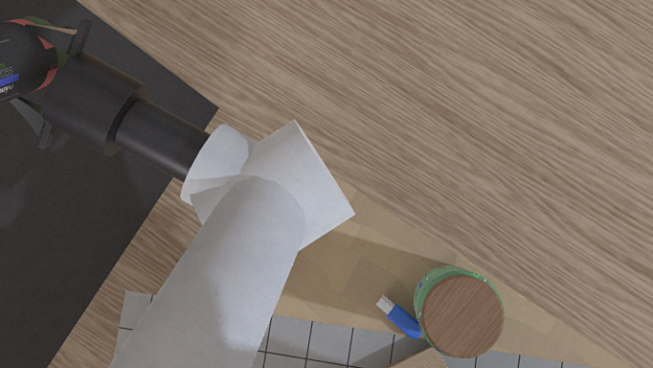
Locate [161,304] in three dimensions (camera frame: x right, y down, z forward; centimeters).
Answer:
(-10.2, 7.4, 44.7)

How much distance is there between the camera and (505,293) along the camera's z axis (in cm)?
70.0

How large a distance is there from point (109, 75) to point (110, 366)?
290mm

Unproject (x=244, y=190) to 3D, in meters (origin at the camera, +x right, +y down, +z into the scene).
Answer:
(-0.065, 0.005, 0.573)

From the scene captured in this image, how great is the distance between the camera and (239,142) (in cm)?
61.5

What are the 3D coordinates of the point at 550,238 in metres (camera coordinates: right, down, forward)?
(0.450, 0.109, 1.428)

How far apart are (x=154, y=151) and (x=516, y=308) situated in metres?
0.373

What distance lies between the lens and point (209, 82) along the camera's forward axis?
1.520 meters

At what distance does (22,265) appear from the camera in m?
1.124

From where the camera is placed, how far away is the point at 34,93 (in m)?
0.877

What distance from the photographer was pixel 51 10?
808 millimetres

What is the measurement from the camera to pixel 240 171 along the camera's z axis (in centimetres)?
60.0

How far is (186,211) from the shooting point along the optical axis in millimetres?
1503

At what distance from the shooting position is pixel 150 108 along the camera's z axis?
62.4 cm
